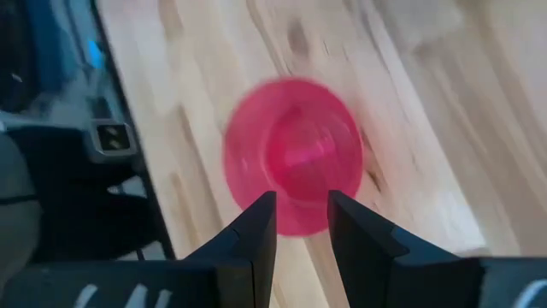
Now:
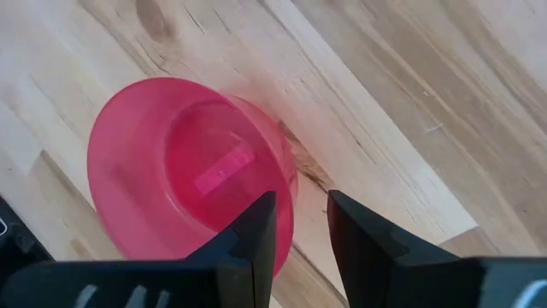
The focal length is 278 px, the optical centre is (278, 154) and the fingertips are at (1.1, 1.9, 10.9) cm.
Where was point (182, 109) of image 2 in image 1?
[297, 103]
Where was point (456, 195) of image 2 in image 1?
[476, 217]
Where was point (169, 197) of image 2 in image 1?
[262, 161]
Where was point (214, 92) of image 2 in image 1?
[322, 98]
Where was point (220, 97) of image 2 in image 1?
[325, 102]
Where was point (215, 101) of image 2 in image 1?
[321, 104]
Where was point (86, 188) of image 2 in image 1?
[202, 142]
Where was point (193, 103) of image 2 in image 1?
[304, 101]
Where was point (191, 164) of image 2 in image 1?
[289, 143]
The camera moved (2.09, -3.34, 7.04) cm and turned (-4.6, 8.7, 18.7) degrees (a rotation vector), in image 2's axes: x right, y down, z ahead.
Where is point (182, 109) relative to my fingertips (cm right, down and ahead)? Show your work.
Match in image 1: (297, 103)
Lens distortion: small
Corrected for the turn = (297, 103) rotated by (4.6, -8.7, -18.7) degrees = (234, 83)
Parallax in x = 234 - 182 = 52 px
Pixels from centre = 234 - 278 = -44 px
Depth = (focal length * move right - pixels from centre * move ahead) / parallax = (278 * 2.09 - (-44) * 7.04) / 52 = (581.02 - (-309.76)) / 52 = 890.78 / 52 = 17.1 cm
Right of the camera = (x - centre x) * depth / focal length = (182 - 278) * 17.1 / 278 = -5.9 cm
Down from the camera = (y - centre y) * depth / focal length = (109 - 154) * 17.1 / 278 = -2.8 cm
From the fingertips = (right, down, depth) - fingertips = (-5.9, -2.8, 17.1) - (1.1, 1.9, 10.9) = (-7.0, -4.7, 6.2) cm
Would closing now pinch that exact spot? no
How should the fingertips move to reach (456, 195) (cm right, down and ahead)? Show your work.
Match in image 1: (476, 217)
Lens distortion: small
Corrected for the turn = (476, 217) rotated by (4.6, -8.7, -18.7) degrees = (423, 136)
Parallax in y = 136 - 195 = -59 px
Pixels from centre = 136 - 154 = -18 px
Depth = (focal length * move down - pixels from centre * move ahead) / parallax = (278 * (-3.34) - (-18) * 7.04) / (-59) = (-928.52 - (-126.72)) / (-59) = -801.8 / (-59) = 13.6 cm
Right of the camera: about 8.9 cm
Down from the camera: about 2.0 cm
From the fingertips = (right, down, depth) - fingertips = (8.9, 2.0, 13.6) - (1.1, 1.9, 10.9) = (7.8, 0.1, 2.7) cm
Would closing now pinch that exact spot? no
